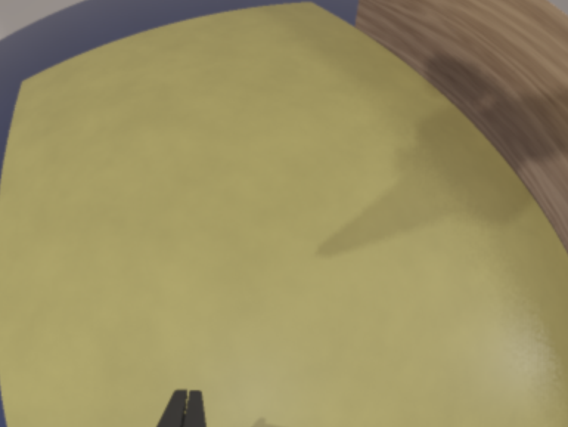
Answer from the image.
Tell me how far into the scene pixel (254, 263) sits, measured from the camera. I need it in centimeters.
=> 21.8
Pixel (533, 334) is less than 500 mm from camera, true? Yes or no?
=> yes
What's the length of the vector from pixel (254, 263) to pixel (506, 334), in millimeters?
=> 223
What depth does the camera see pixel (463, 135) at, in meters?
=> 0.334
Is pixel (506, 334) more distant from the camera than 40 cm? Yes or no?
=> no
